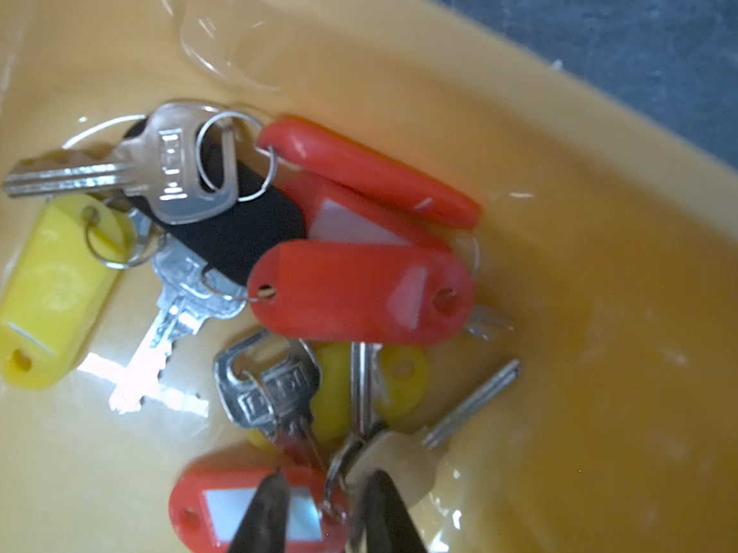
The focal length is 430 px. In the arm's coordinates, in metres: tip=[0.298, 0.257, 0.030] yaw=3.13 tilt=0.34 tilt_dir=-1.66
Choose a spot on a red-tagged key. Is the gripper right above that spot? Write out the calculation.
Red-tagged key: at (307, 145)
Spot straight below the gripper: (328, 468)
Offset right in the image ≈ -0.005 m
Offset up in the image ≈ 0.069 m
Image right, in the arm's axes = (cos(yaw), sin(yaw)) = (cos(3.13), sin(3.13)) = (-1.000, 0.012)
Image up, in the arm's axes = (-sin(yaw), cos(yaw)) = (-0.012, -1.000)
Move = offset right × image right + offset up × image up = -0.005 × (-1.000, 0.012) + 0.069 × (-0.012, -1.000) = (0.004, -0.069) m
New position = tip + move = (0.298, 0.257) + (0.004, -0.069) = (0.302, 0.188) m
Length of the move = √(0.004² + (-0.069)²) = 0.069 m
Lined up (within 0.02 m)? 0.069 ≥ 0.02, so no
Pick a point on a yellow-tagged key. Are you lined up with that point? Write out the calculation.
Yellow-tagged key: at (59, 283)
Spot straight below the gripper: (328, 468)
Offset right in the image ≈ -0.062 m
Offset up in the image ≈ 0.039 m
Image right, in the arm's axes = (cos(yaw), sin(yaw)) = (cos(3.13), sin(3.13)) = (-1.000, 0.012)
Image up, in the arm's axes = (-sin(yaw), cos(yaw)) = (-0.012, -1.000)
Move = offset right × image right + offset up × image up = -0.062 × (-1.000, 0.012) + 0.039 × (-0.012, -1.000) = (0.062, -0.040) m
New position = tip + move = (0.298, 0.257) + (0.062, -0.040) = (0.360, 0.217) m
Length of the move = √(0.062² + (-0.040)²) = 0.074 m
Lined up (within 0.02 m)? 0.074 ≥ 0.02, so no
